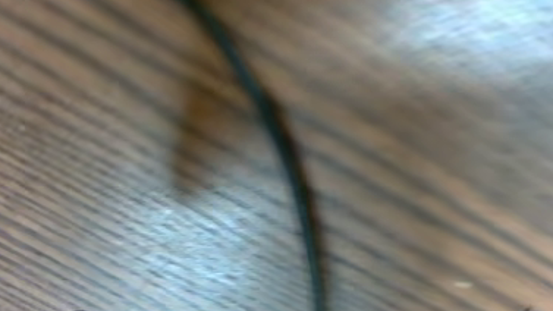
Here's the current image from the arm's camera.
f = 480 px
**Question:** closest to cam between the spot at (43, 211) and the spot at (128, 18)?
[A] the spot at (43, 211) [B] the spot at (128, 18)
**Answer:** [B]

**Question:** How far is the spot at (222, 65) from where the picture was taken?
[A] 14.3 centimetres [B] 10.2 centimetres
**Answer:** [B]

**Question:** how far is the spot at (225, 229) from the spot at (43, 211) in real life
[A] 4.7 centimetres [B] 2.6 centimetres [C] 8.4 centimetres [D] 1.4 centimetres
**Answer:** [A]

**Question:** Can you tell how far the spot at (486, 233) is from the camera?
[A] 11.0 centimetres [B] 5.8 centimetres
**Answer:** [A]

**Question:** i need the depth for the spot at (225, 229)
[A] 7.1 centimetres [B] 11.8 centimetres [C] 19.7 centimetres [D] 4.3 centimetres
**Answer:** [B]

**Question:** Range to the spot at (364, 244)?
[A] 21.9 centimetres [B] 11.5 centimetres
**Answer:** [B]

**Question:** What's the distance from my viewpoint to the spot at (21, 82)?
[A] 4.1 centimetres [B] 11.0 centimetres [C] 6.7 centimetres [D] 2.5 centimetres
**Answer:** [B]

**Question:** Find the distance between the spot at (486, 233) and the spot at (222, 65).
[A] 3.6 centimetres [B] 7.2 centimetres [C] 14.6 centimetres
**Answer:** [B]

